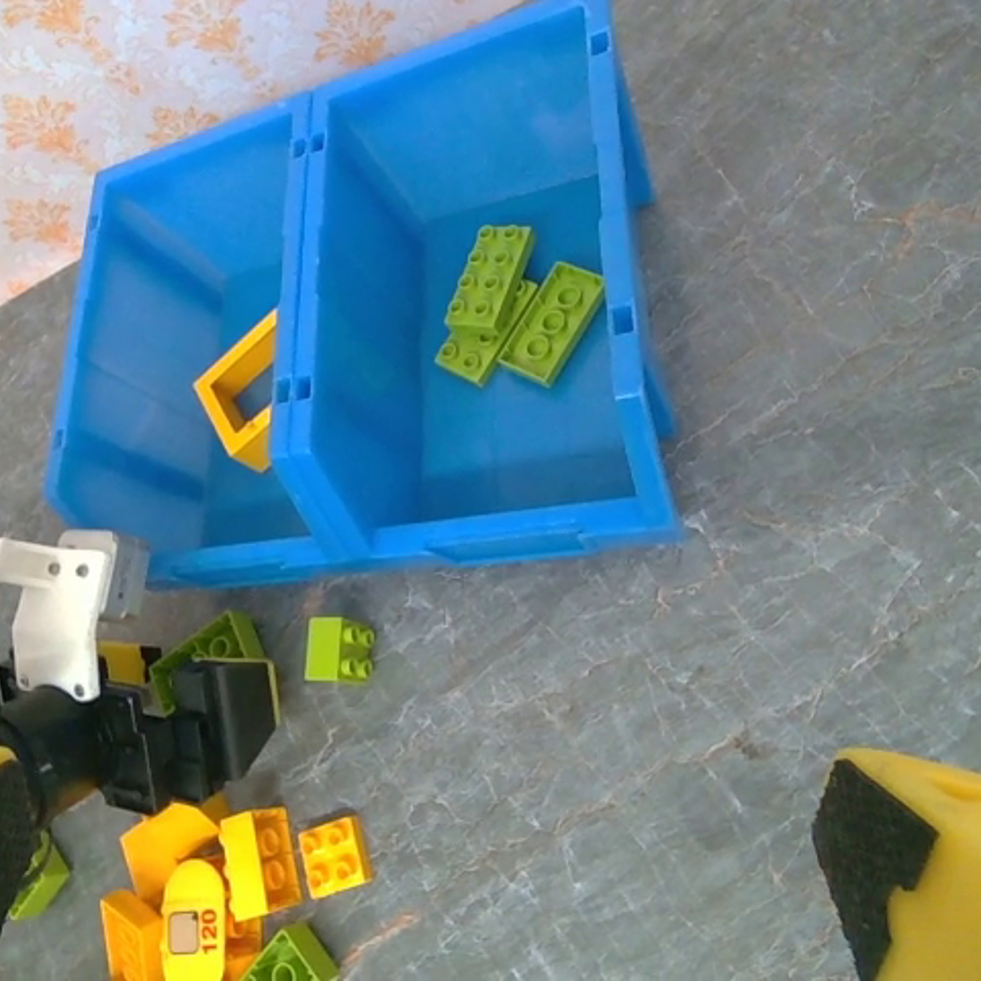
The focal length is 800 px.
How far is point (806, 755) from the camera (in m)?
0.33
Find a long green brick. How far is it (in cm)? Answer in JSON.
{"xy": [466, 356], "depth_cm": 43.8}
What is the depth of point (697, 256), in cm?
41.5
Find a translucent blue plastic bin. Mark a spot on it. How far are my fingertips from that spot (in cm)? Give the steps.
Where the fingertips would meet: pixel (422, 784), depth ≈ 9.3 cm
Translucent blue plastic bin: pixel (503, 123), depth ≈ 41.8 cm
Forward = object depth - fingertip depth = 41.8 - 9.3 = 32.5 cm
Right of the fingertips ≈ 4.4 cm
Down from the fingertips ≈ -22.4 cm
Straight-line distance = sqrt(forward^2 + right^2 + down^2) = sqrt(32.5^2 + 4.4^2 + (-22.4)^2) = 39.7 cm
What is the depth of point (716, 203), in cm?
41.9
